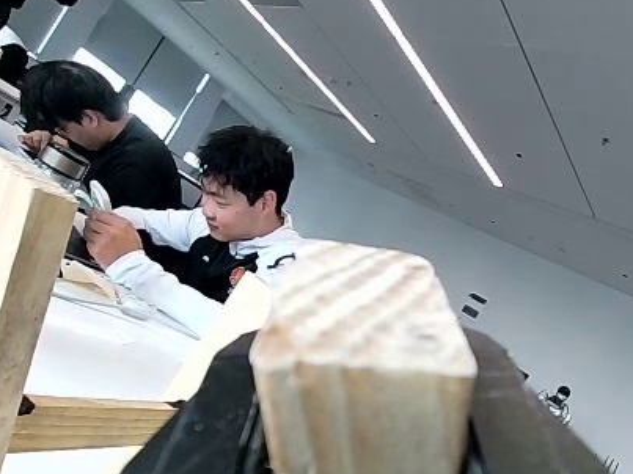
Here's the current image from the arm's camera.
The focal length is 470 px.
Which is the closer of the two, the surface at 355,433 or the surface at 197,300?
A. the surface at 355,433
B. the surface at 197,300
A. the surface at 355,433

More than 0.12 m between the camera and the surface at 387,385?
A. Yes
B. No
B. No

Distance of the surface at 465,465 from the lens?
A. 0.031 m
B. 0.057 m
B. 0.057 m

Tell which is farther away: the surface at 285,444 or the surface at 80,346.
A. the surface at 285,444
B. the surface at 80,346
B. the surface at 80,346

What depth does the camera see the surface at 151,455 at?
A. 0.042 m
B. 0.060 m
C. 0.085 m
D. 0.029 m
B. 0.060 m

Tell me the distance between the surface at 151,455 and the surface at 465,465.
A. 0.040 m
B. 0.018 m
A. 0.040 m

